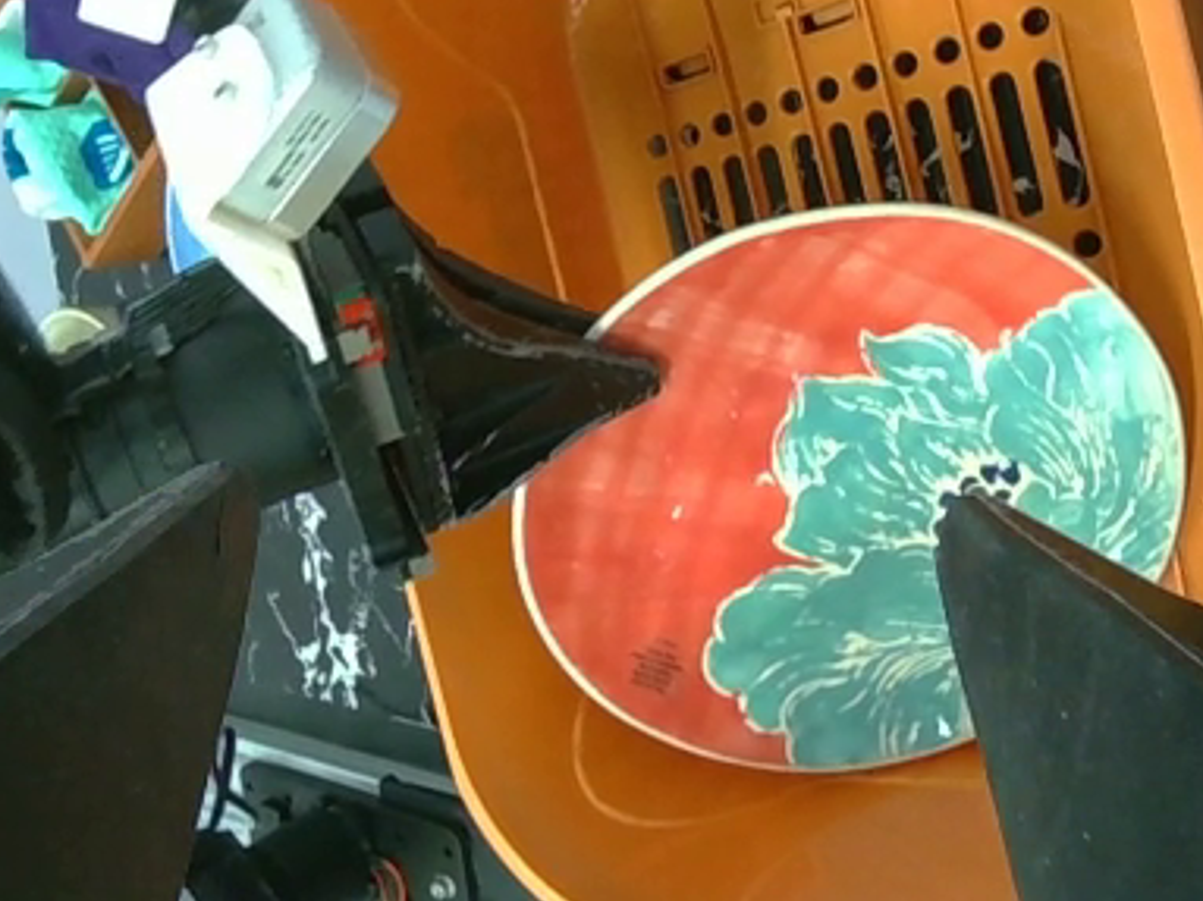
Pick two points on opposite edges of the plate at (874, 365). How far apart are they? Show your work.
True span ≈ 20.8 cm
Edges: (589, 691), (1089, 272)
Apparent span = √((1089 − 589)² + (691 − 272)²) = 652 px
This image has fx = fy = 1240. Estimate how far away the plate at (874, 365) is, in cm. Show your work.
Distance from the camera = focal length × true span ÷ apparent span = 1240 × 20.8 ÷ 652 = 39.6 cm
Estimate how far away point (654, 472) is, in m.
0.41
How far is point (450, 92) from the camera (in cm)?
47.2
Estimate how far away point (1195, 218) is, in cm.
25.7
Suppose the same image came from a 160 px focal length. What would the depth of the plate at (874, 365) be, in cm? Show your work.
Distance from the camera = focal length × true span ÷ apparent span = 160 × 20.8 ÷ 652 = 5.1 cm
